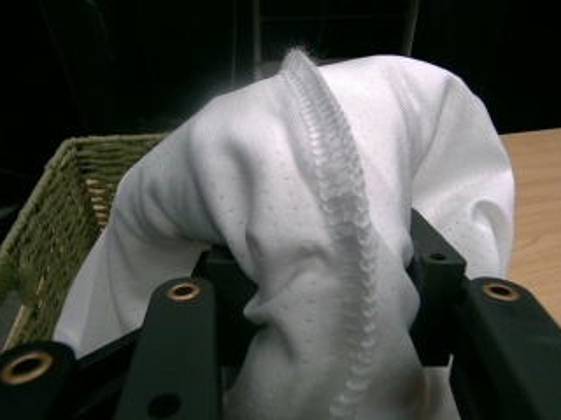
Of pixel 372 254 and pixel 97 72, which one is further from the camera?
pixel 97 72

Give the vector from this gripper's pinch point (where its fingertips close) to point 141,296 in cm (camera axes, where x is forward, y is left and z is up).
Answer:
(0.0, 5.1, -1.8)

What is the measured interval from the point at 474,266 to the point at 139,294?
0.094 metres

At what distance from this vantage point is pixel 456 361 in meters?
0.076

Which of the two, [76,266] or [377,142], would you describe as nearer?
[377,142]

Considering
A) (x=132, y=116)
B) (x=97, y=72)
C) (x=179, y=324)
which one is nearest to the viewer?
(x=179, y=324)

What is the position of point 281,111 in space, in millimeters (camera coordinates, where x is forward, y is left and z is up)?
(79, 0, 20)

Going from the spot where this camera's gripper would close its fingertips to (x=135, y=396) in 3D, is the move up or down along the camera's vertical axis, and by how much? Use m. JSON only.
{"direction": "down", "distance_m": 0.017}

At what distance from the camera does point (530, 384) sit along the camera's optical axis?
51 mm

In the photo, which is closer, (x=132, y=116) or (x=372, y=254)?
(x=372, y=254)

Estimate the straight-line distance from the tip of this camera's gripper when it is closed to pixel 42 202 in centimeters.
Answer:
25.0

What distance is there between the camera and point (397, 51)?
183.9 centimetres

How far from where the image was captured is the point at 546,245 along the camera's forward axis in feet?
1.328

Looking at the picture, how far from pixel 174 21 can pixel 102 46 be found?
64.9 centimetres

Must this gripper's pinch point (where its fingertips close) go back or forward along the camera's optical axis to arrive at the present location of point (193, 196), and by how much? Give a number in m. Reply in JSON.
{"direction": "back", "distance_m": 0.028}

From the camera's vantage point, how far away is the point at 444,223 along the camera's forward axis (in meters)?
0.108

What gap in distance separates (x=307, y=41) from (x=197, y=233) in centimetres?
186.4

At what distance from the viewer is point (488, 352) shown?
61 mm

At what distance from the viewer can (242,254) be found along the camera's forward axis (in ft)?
0.253

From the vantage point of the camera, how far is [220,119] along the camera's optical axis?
84mm

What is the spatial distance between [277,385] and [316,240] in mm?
28

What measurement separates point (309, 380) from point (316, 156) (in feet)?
0.135

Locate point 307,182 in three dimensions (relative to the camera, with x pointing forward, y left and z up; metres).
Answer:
(0.072, -0.005, 0.005)

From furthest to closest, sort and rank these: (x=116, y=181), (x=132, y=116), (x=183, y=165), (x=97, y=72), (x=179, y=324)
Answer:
(x=132, y=116), (x=97, y=72), (x=116, y=181), (x=183, y=165), (x=179, y=324)

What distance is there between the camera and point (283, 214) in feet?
0.234

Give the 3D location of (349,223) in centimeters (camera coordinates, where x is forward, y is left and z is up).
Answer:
(6.9, -1.2, -0.2)

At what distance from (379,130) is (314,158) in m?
0.022
